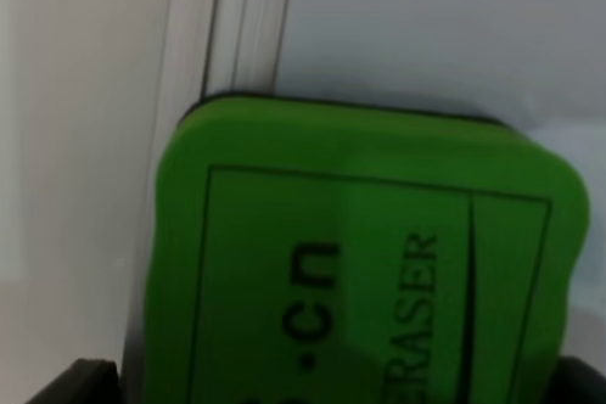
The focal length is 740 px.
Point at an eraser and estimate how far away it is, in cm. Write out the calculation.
Location: (363, 296)
Edge pixels: (146, 287), (564, 326)
Size in pixels = √((564 − 146)² + (326 − 287)²) = 420 px
Real size ≈ 5.8 cm
Depth = focal length × real size ÷ size in pixels = 740 × 5.8 ÷ 420 = 10.2 cm
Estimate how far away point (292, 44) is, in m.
0.121
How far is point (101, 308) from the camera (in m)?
0.133
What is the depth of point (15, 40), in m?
0.120
